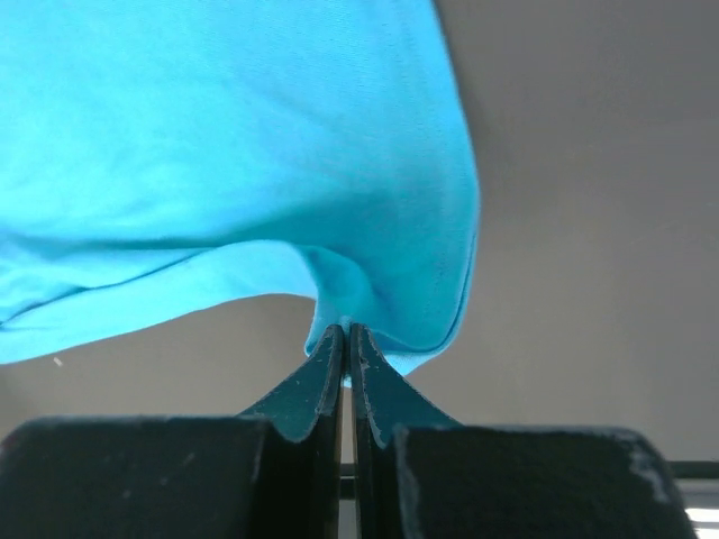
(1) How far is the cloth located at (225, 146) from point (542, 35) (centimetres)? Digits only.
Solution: 13.8
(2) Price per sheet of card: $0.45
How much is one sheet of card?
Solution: One sheet of card costs $0.45.
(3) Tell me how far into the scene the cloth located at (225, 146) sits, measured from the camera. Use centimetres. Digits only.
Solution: 20.2
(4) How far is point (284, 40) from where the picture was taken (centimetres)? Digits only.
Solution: 17.3
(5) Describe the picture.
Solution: A dark gripper holds the edge of a bright blue cloth lying partly folded on a plain grey-brown surface.
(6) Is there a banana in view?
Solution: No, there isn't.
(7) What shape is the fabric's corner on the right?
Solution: It is rounded.
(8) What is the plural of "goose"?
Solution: Geese
